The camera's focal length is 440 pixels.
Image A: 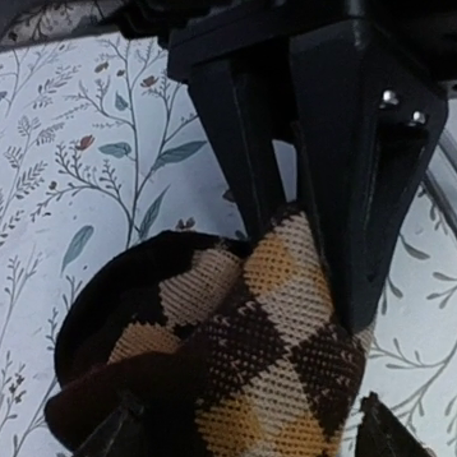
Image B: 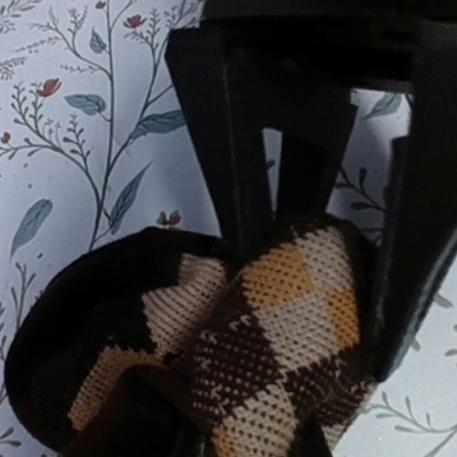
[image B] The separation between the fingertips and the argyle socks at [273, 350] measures 2.8 cm.
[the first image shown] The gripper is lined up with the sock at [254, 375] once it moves 0.1 cm right and 1.3 cm up.
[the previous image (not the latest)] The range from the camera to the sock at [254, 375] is 9.2 cm.
